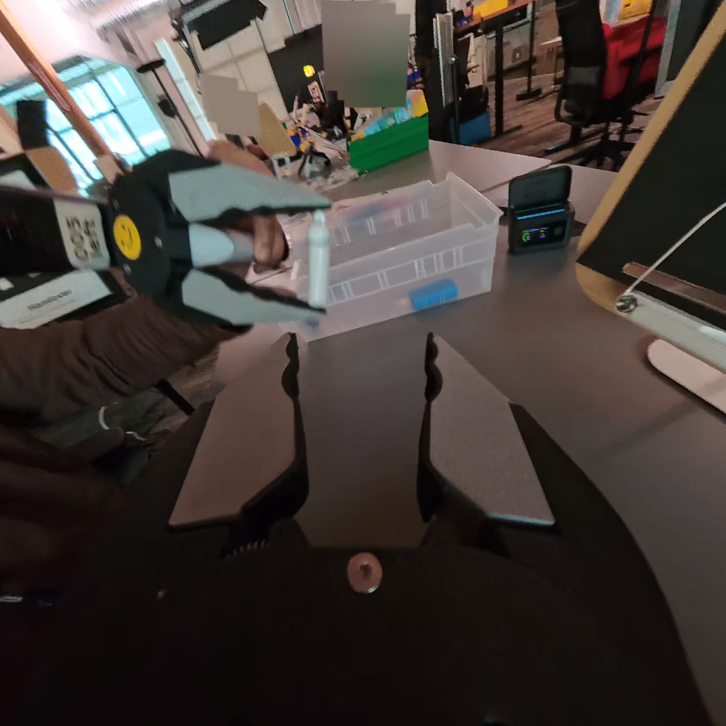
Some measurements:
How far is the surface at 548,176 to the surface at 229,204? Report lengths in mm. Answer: Around 442mm.
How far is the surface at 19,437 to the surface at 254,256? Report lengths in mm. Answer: Around 351mm.
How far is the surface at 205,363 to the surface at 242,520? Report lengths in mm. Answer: Around 2113mm.
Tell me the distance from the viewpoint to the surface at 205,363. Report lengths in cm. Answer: Around 193.5cm.
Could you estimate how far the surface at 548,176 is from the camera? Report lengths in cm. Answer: Around 41.5cm.
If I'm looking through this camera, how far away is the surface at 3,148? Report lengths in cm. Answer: Around 330.8cm.
